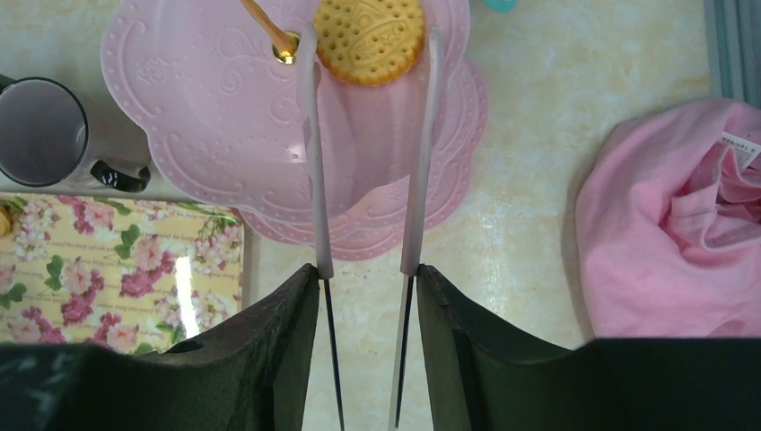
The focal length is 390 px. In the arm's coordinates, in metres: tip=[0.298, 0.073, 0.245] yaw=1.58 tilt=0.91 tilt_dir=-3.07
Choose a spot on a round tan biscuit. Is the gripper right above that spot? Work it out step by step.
Round tan biscuit: pixel (371, 30)
Where the gripper would land: (394, 249)
Gap right in the picture ~ 0.000 m
Gap up in the picture ~ 0.096 m
Picture right, in the arm's axes = (cos(yaw), sin(yaw)) = (cos(1.58), sin(1.58)) = (-0.009, 1.000)
Picture up, in the arm's axes = (-sin(yaw), cos(yaw)) = (-1.000, -0.009)
Move = gap right * picture right + gap up * picture up = 0.000 * (-0.009, 1.000) + 0.096 * (-1.000, -0.009) = (-0.096, -0.001) m
Goal = tip + move = (0.298, 0.073) + (-0.096, -0.001) = (0.202, 0.072) m
Length of the move = sqrt((-0.096)**2 + (-0.001)**2) = 0.096 m
Lined up (within 0.02 m)? 0.096 >= 0.02, so no
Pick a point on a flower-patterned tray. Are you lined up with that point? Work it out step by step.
Flower-patterned tray: pixel (122, 268)
Where the gripper would land: (394, 249)
Gap right in the picture ~ -0.278 m
Gap up in the picture ~ -0.023 m
Picture right, in the arm's axes = (cos(yaw), sin(yaw)) = (cos(1.58), sin(1.58)) = (-0.009, 1.000)
Picture up, in the arm's axes = (-sin(yaw), cos(yaw)) = (-1.000, -0.009)
Move = gap right * picture right + gap up * picture up = -0.278 * (-0.009, 1.000) + (-0.023) * (-1.000, -0.009) = (0.026, -0.278) m
Goal = tip + move = (0.298, 0.073) + (0.026, -0.278) = (0.324, -0.205) m
Length of the move = sqrt(0.026**2 + (-0.278)**2) = 0.279 m
Lined up (within 0.02 m)? 0.279 >= 0.02, so no
